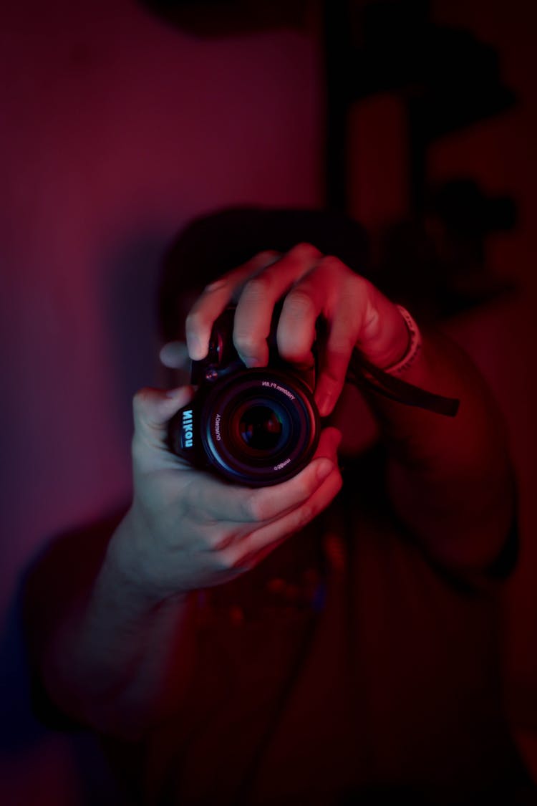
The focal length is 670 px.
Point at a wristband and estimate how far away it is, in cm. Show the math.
Location: (411, 346)
Opposite edges: (399, 374), (409, 314)
Span in the image = sqrt((409 - 399)^2 + (374 - 314)^2) = 61 px
Real span ≈ 4.8 cm
Distance from the camera = focal length * real span / span in the image = 670 * 4.8 / 61 = 52.7 cm
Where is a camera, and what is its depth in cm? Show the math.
Location: (245, 415)
Opposite edges: (213, 324), (276, 483)
Span in the image = sqrt((276 - 213)^2 + (483 - 324)^2) = 171 px
Real span ≈ 11.2 cm
Distance from the camera = focal length * real span / span in the image = 670 * 11.2 / 171 = 43.9 cm
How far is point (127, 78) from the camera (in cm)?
68.6
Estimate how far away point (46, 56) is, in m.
0.613
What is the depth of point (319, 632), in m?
0.659
